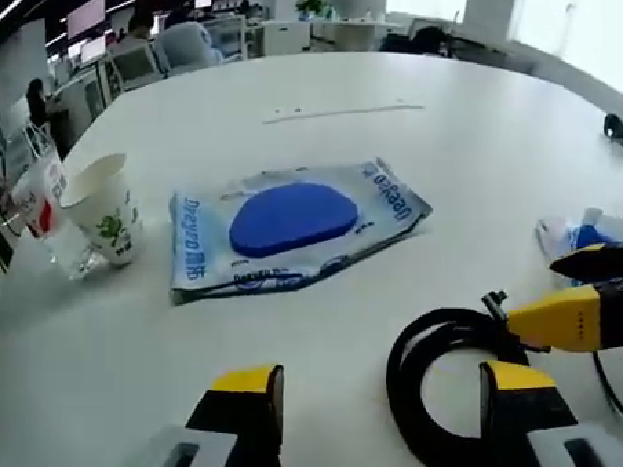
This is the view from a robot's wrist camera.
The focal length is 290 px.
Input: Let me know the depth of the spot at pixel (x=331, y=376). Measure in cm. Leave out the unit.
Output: 16.2
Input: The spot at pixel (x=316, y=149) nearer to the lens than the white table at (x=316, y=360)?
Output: no
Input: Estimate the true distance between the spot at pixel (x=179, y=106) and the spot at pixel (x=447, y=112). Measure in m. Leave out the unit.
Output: 0.536
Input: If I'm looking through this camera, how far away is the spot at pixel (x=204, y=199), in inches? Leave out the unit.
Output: 10.7
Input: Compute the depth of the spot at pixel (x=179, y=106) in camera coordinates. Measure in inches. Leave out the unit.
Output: 20.8
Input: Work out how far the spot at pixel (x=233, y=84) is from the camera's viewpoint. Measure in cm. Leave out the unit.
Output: 60.9
